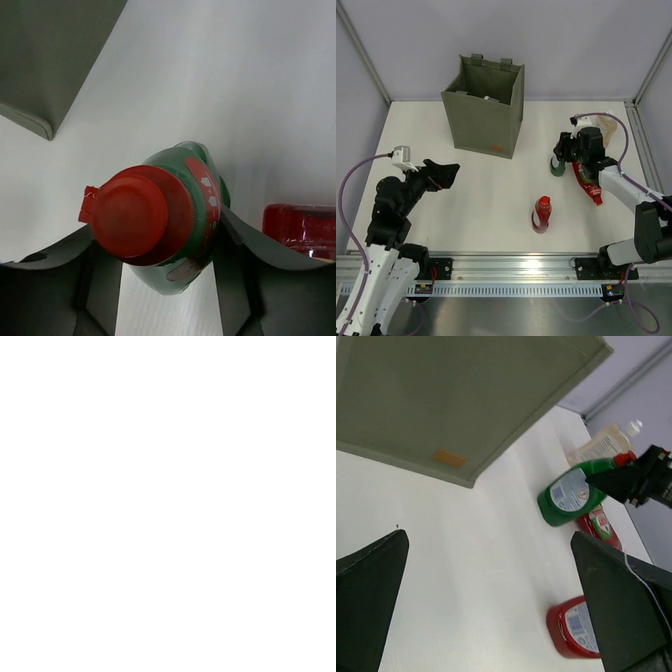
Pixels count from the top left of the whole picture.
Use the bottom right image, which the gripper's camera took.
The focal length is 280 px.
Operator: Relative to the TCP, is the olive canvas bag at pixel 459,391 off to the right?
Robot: No
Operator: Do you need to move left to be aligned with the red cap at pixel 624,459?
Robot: No
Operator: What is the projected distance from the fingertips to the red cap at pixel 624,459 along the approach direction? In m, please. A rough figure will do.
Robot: Approx. 0.27 m.
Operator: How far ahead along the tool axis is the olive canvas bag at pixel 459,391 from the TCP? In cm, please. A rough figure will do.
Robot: 24 cm or so.
